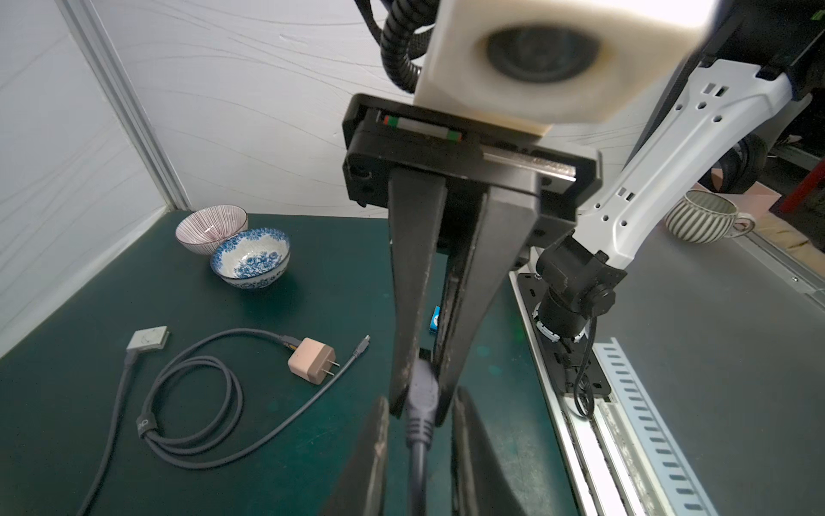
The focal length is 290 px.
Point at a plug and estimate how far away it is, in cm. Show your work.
Location: (310, 362)
Endpoints: (294, 351), (329, 368)
Span in pixels = sqrt((329 - 294)^2 + (368 - 351)^2) = 39 px
Actual span ≈ 5.0 cm
Depth = focal length * actual span / span in pixels = 290 * 5.0 / 39 = 37.2 cm
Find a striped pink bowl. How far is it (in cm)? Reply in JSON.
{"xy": [204, 230], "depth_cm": 53.8}
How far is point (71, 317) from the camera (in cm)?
43.6
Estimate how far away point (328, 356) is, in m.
0.376
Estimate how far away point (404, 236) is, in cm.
10.0
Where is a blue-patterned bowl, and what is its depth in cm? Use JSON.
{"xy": [250, 259], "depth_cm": 50.7}
